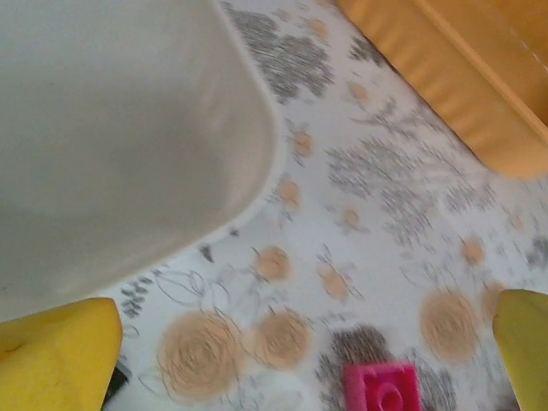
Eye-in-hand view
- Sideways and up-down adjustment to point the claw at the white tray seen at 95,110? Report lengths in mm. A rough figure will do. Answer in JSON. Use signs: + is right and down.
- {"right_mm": -115, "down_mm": -8}
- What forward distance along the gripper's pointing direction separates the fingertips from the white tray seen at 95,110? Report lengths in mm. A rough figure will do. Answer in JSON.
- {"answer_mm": 138}
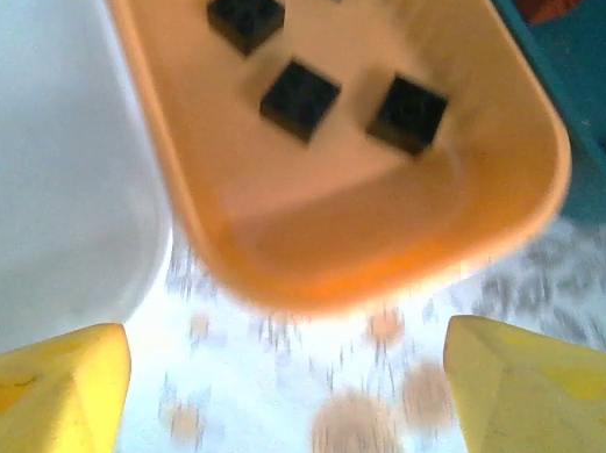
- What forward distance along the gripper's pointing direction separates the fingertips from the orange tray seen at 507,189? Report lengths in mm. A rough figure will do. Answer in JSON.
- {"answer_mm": 116}
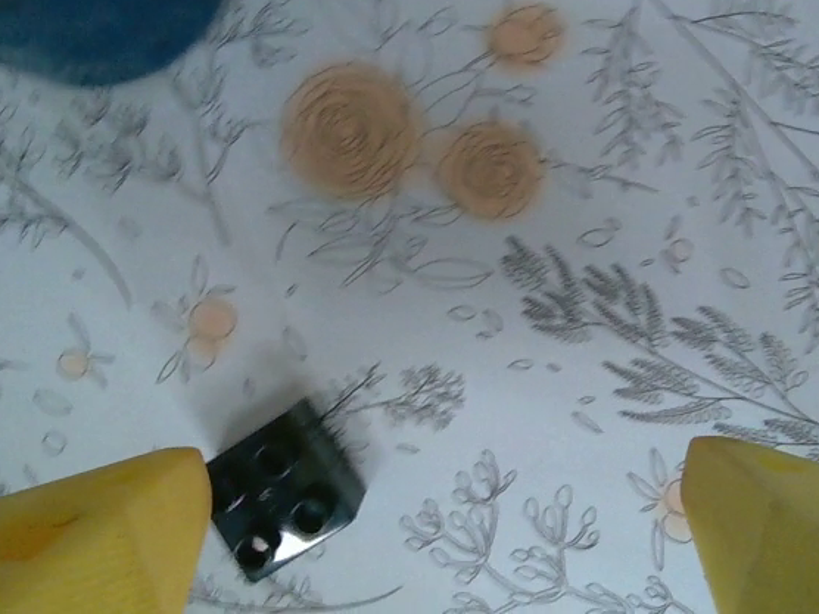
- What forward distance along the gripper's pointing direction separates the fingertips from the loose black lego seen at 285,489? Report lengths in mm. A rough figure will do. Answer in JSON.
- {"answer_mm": 31}
